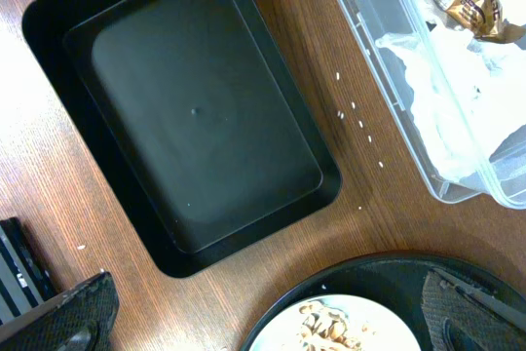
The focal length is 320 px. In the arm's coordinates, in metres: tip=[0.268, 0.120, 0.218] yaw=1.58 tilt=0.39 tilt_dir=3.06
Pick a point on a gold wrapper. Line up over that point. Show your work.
Gold wrapper: pixel (489, 23)
Where the gripper would land: (263, 194)
Offset right in the picture ≈ 0.209 m
Offset up in the picture ≈ 0.163 m
Picture right, in the arm's axes = (cos(yaw), sin(yaw)) = (cos(1.58), sin(1.58)) = (-0.009, 1.000)
Picture up, in the arm's axes = (-sin(yaw), cos(yaw)) = (-1.000, -0.009)
Move = offset right × picture right + offset up × picture up = 0.209 × (-0.009, 1.000) + 0.163 × (-1.000, -0.009) = (-0.165, 0.208) m
New position = tip + move = (0.268, 0.120) + (-0.165, 0.208) = (0.103, 0.328) m
Length of the move = √((-0.165)² + 0.208²) = 0.265 m
Already lined up (within 0.02 m)? 0.265 ≥ 0.02, so no
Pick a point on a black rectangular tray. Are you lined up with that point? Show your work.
Black rectangular tray: pixel (167, 71)
Where the gripper would land: (263, 194)
Offset right in the picture ≈ -0.095 m
Offset up in the picture ≈ 0.120 m
Picture right, in the arm's axes = (cos(yaw), sin(yaw)) = (cos(1.58), sin(1.58)) = (-0.009, 1.000)
Picture up, in the arm's axes = (-sin(yaw), cos(yaw)) = (-1.000, -0.009)
Move = offset right × picture right + offset up × picture up = -0.095 × (-0.009, 1.000) + 0.120 × (-1.000, -0.009) = (-0.119, -0.096) m
New position = tip + move = (0.268, 0.120) + (-0.119, -0.096) = (0.149, 0.024) m
Length of the move = √((-0.119)² + (-0.096)²) = 0.153 m
Lined up (within 0.02 m)? 0.153 ≥ 0.02, so no
